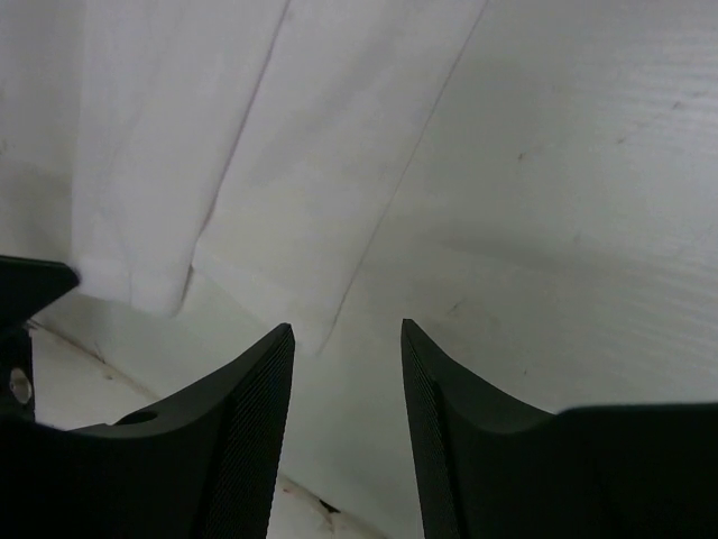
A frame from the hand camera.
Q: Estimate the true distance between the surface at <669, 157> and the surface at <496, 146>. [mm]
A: 52
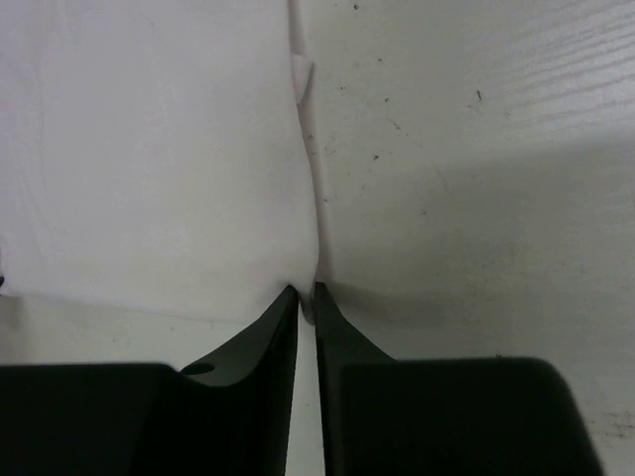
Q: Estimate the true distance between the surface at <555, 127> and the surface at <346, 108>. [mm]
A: 61
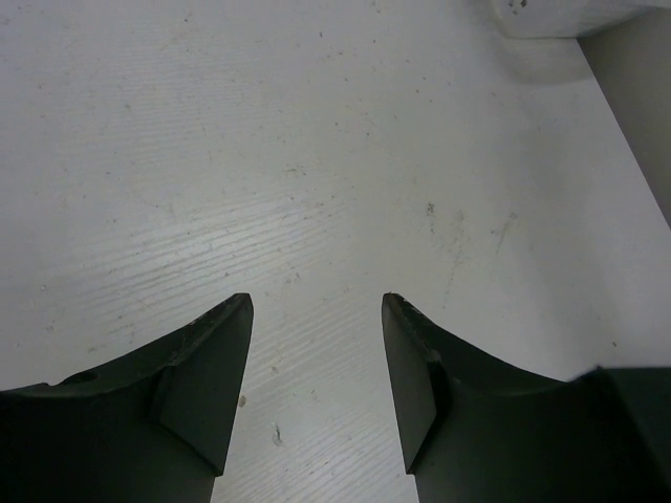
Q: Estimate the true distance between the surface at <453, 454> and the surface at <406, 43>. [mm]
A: 370
